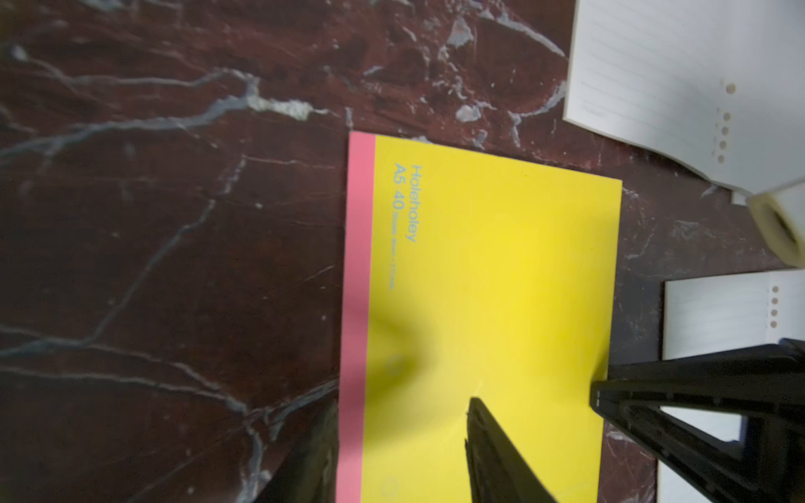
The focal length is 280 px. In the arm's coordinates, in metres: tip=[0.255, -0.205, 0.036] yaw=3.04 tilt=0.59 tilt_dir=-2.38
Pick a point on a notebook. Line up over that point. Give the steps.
Notebook: at (482, 247)
Going straight down, the gripper lands at: (381, 382)
Gap right in the image ≈ 0.047 m
Gap up in the image ≈ 0.051 m
Image right, in the arm's axes = (cos(yaw), sin(yaw)) = (cos(3.04), sin(3.04)) = (-0.995, 0.101)
Image up, in the arm's axes = (-sin(yaw), cos(yaw)) = (-0.101, -0.995)
Move = gap right · image right + gap up · image up = 0.047 · (-0.995, 0.101) + 0.051 · (-0.101, -0.995) = (-0.052, -0.046) m
Goal = tip + move = (0.255, -0.205) + (-0.052, -0.046) = (0.203, -0.251) m
Distance to move = √((-0.052)² + (-0.046)²) = 0.069 m
Already lined up (within 0.02 m)? 0.069 ≥ 0.02, so no
